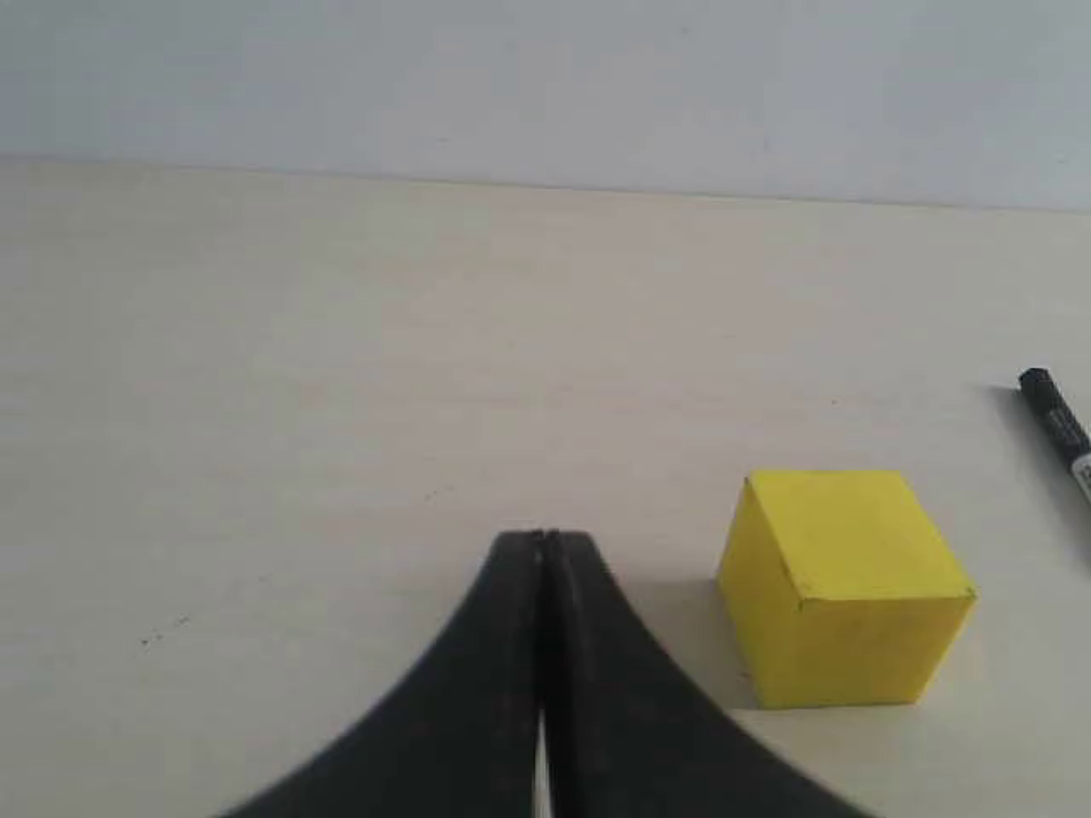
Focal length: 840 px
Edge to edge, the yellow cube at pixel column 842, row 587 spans 9.6 centimeters.
